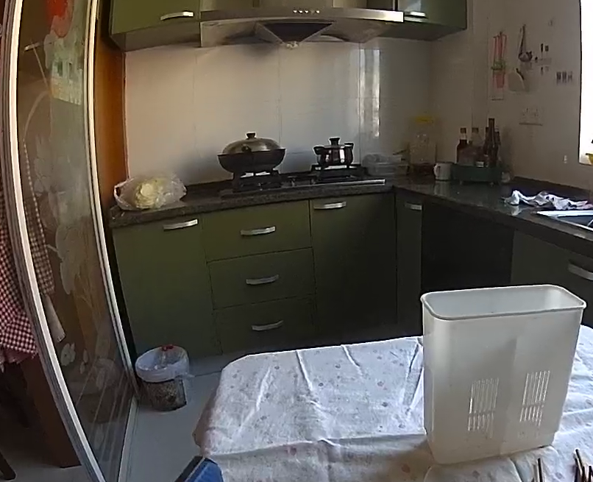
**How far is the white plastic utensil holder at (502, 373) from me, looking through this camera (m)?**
0.35 m

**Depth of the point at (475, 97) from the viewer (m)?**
2.17 m

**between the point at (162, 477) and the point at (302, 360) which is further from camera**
the point at (162, 477)

